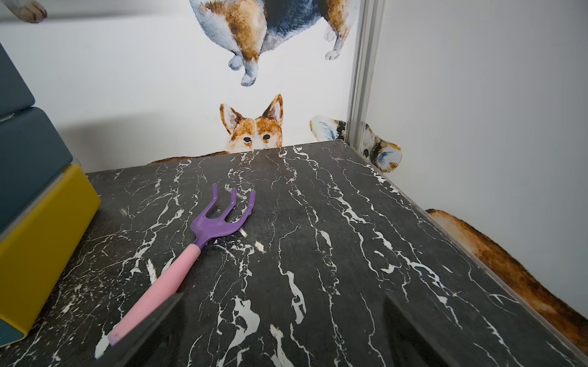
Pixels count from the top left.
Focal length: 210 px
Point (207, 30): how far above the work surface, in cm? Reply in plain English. Relative to the work surface, the height of point (207, 30) is 21.9 cm.
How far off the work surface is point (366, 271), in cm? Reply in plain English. Relative to the work surface, the height of point (366, 271) is 0.0 cm.
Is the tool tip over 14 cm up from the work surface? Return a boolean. False.
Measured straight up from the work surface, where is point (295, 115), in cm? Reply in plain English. Measured up from the work surface, point (295, 115) is at 5.1 cm.
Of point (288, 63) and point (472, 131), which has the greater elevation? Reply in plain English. The one that's higher is point (288, 63).
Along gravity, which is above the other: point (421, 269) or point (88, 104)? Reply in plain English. Of point (421, 269) and point (88, 104), point (88, 104) is higher.
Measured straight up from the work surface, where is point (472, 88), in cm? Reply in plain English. Measured up from the work surface, point (472, 88) is at 15.1 cm.
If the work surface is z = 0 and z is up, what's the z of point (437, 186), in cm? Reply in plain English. Measured up from the work surface, point (437, 186) is at 2.0 cm.
